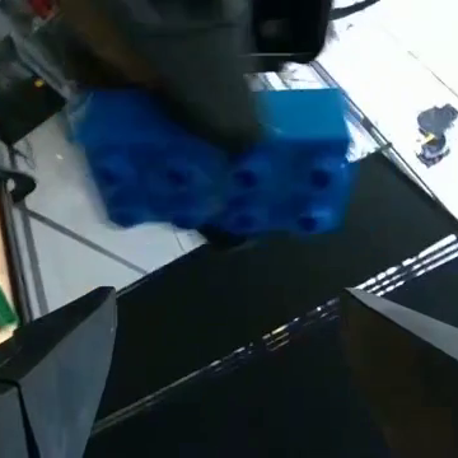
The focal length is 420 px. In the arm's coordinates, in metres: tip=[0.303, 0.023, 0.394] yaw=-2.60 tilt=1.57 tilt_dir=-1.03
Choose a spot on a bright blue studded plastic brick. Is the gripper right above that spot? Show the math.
Bright blue studded plastic brick: pixel (168, 178)
Spot straight below the gripper: left of the picture
Error right in the picture: about -0.034 m (measured parallel to the ground, though from here the point appears right of the landing spot)
Error up in the picture: about 0.013 m
Picture right, in the arm's axes = (cos(yaw), sin(yaw)) = (cos(-2.60), sin(-2.60)) = (-0.857, -0.516)
Picture up, in the arm's axes = (-sin(yaw), cos(yaw)) = (0.516, -0.857)
Move = error right * picture right + error up * picture up = -0.034 * (-0.857, -0.516) + 0.013 * (0.516, -0.857) = (0.036, 0.006) m
Goal = tip + move = (0.303, 0.023) + (0.036, 0.006) = (0.339, 0.029) m
Distance to move = sqrt(0.036^2 + 0.006^2) = 0.036 m
Lined up (within 0.02 m)? 0.036 >= 0.02, so no
